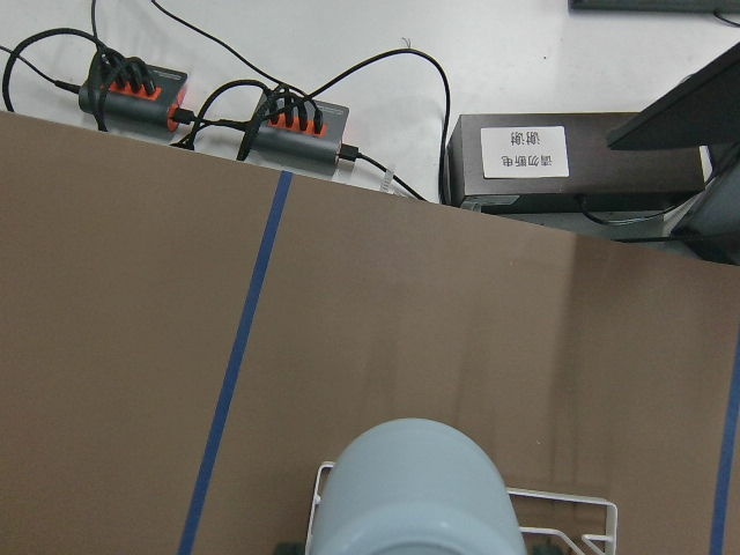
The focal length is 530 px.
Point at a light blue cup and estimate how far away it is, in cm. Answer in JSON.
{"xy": [412, 488], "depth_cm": 15.0}
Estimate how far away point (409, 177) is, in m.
0.56
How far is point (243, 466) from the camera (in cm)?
41.4
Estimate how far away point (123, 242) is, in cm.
44.0
